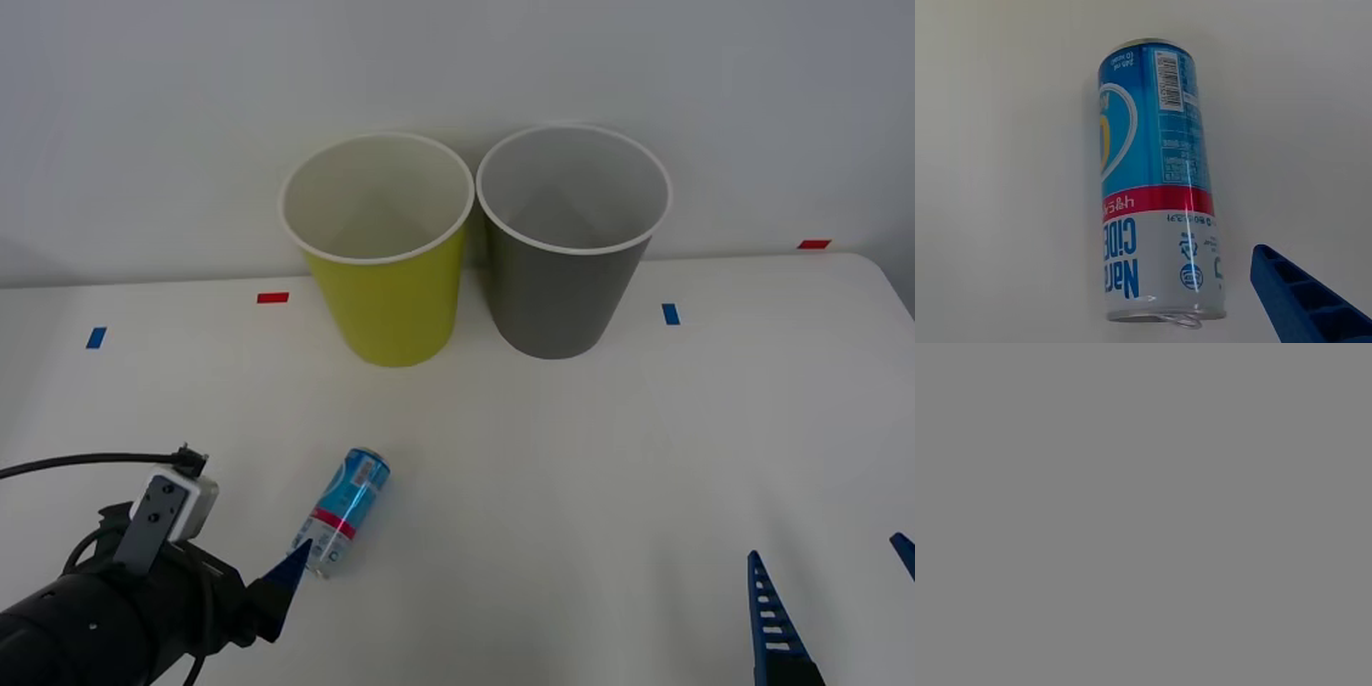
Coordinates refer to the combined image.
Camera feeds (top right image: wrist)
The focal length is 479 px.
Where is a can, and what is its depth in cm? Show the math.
Location: (1156, 181)
Opposite edges: (1152, 40), (1165, 320)
Size in the image = √((1165 − 1152)² + (320 − 40)²) = 280 px
Actual size ≈ 13.2 cm
Depth = focal length × actual size / size in the image = 479 × 13.2 / 280 = 22.6 cm
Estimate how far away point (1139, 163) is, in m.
0.218
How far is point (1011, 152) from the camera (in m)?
0.274
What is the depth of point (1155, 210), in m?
0.206
